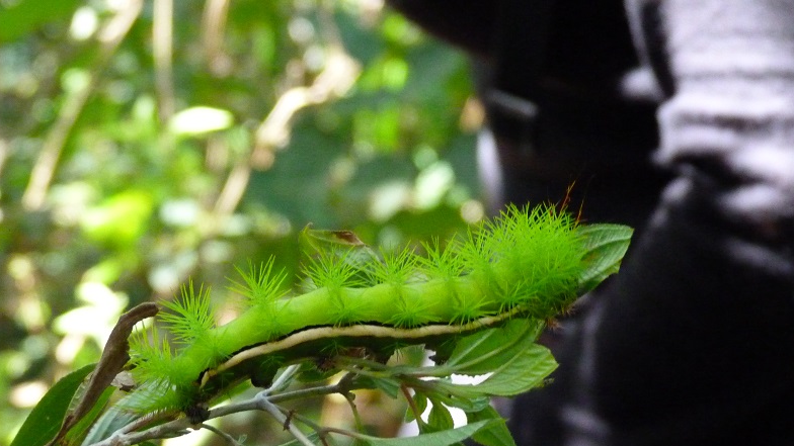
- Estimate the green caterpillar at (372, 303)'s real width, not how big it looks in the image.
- Around 2 cm, I'd say.
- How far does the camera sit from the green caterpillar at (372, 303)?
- The camera is 26 cm from the green caterpillar at (372, 303).
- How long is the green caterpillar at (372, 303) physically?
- Roughly 9 cm at its longest.
